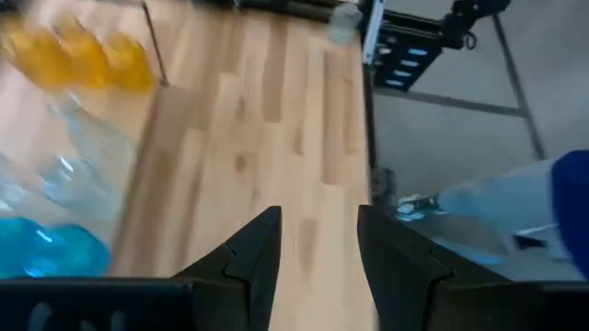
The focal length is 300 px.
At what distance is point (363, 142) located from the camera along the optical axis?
24.50 inches

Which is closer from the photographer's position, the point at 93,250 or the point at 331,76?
the point at 93,250

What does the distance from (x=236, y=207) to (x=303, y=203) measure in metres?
0.119

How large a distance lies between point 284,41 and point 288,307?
22.05 inches

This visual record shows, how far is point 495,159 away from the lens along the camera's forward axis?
1793mm

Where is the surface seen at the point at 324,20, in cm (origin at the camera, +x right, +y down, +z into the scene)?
(7.0, -36.6, 73.7)

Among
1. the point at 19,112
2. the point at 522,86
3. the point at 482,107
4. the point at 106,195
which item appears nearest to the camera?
the point at 106,195

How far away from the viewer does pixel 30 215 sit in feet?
1.370

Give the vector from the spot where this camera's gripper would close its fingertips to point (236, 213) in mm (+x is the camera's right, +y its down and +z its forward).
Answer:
(-114, 60, 407)

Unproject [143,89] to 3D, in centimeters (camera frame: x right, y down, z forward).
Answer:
(-26.8, -13.7, 51.8)

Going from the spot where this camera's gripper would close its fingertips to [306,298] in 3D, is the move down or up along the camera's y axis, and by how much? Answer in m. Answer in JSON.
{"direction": "down", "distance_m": 0.194}

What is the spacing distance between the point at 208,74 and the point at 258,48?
0.134m

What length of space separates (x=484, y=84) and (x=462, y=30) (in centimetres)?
159.0

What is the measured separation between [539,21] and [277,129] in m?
2.725

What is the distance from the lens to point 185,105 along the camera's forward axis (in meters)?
0.579

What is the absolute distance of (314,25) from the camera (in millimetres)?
729

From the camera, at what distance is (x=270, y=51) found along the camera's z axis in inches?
26.43

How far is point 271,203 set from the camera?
535 mm

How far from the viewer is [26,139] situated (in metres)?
0.458

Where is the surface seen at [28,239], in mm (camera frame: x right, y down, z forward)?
(-303, 81, 335)

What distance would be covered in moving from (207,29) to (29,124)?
1.250ft

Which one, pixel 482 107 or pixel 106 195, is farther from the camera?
pixel 482 107

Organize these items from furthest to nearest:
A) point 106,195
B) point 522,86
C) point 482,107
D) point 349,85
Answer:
point 522,86 → point 482,107 → point 349,85 → point 106,195

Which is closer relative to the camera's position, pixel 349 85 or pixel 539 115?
pixel 349 85

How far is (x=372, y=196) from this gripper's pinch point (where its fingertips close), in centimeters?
47.8

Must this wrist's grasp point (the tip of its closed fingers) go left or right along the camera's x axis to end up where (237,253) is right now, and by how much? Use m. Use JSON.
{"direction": "left", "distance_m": 0.024}

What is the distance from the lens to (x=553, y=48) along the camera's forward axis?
2112 millimetres
